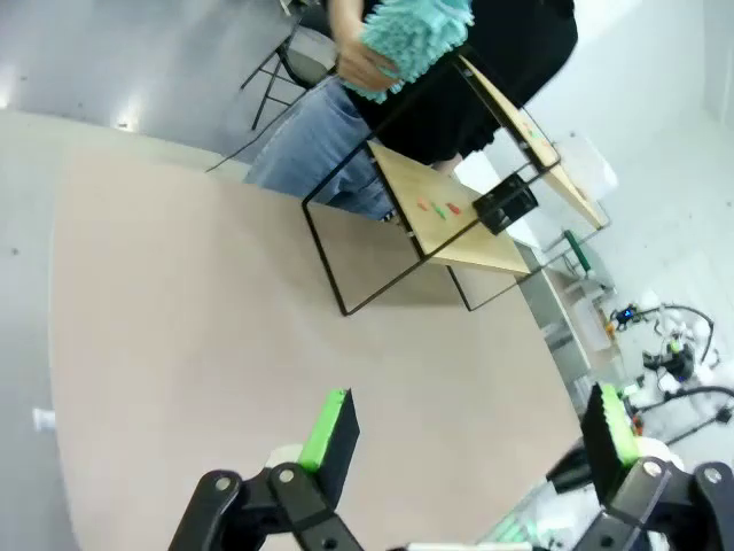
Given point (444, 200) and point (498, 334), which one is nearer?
point (444, 200)

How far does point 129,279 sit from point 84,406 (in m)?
0.144

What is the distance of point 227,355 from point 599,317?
235.9cm

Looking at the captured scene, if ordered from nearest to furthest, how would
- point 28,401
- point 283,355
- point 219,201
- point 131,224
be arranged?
point 131,224
point 283,355
point 219,201
point 28,401

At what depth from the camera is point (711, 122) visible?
8.252 ft

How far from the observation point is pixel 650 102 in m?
2.467

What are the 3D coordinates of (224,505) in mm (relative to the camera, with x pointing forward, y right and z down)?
(82, -33, 51)

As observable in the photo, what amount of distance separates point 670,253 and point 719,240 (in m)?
0.487

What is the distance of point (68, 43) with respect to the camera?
1.508 meters

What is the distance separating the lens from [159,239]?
432mm

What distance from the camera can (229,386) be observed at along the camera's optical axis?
0.404 m

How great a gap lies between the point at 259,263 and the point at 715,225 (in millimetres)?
3699

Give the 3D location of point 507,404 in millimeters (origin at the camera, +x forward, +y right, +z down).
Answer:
(804, 288, 254)

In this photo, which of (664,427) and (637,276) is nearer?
(664,427)

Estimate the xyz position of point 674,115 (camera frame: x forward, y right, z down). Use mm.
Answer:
(2625, 2585, -1402)

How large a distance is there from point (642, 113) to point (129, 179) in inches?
136.34

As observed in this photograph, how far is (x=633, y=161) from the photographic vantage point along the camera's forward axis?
3107 millimetres

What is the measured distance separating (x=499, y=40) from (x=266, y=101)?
6.992 ft

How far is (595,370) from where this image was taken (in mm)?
1870

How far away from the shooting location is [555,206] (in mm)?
3194

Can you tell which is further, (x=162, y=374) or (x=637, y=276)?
(x=637, y=276)

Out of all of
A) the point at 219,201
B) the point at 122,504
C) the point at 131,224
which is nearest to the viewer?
the point at 122,504

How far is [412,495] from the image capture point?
0.494 m
